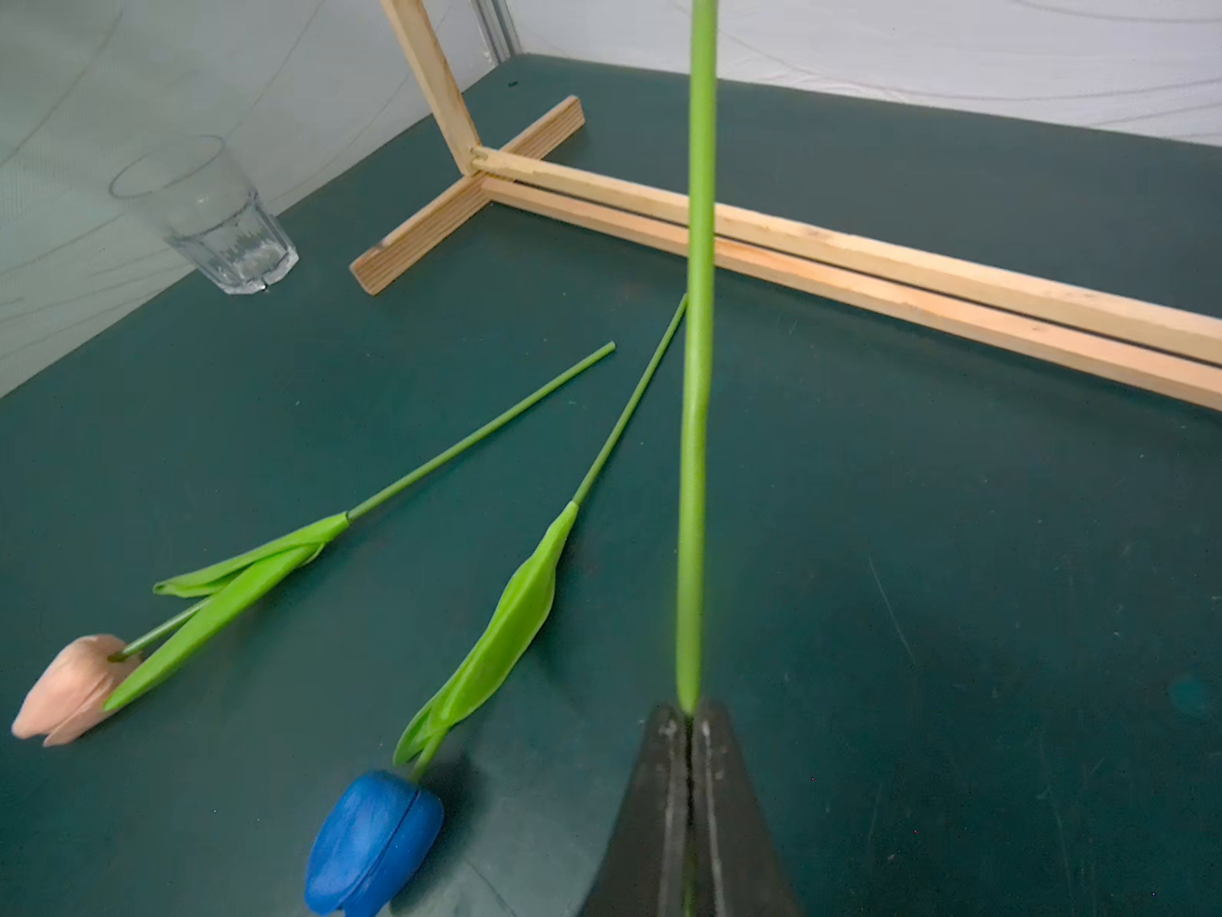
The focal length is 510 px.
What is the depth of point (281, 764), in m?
0.223
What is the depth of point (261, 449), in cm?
33.5
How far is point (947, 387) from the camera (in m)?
0.290
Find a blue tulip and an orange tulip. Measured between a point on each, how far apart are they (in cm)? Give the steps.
Blue tulip: pixel (379, 832), depth ≈ 17.4 cm
Orange tulip: pixel (83, 676), depth ≈ 23.2 cm
Offset across the image ≈ 16.9 cm
Depth offset = 23.2 - 17.4 = 5.8 cm
Total distance = sqrt(offset across the image^2 + depth offset^2) = sqrt(16.9^2 + 5.8^2) = 17.9 cm
